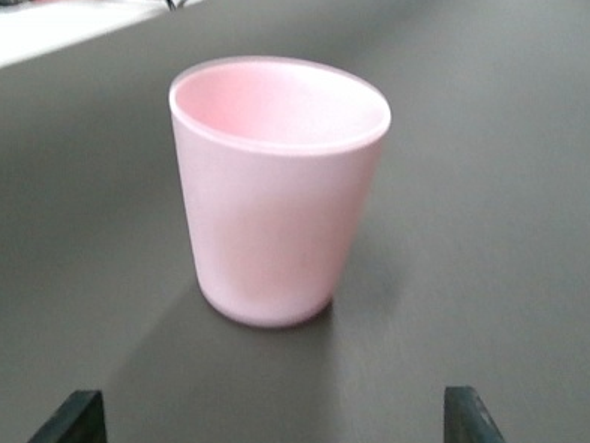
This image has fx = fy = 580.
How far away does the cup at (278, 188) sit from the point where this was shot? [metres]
It's roughly 0.18 m from the lens.
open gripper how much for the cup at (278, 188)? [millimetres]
65 mm wide.
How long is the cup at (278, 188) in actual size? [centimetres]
It comes to about 10 cm.
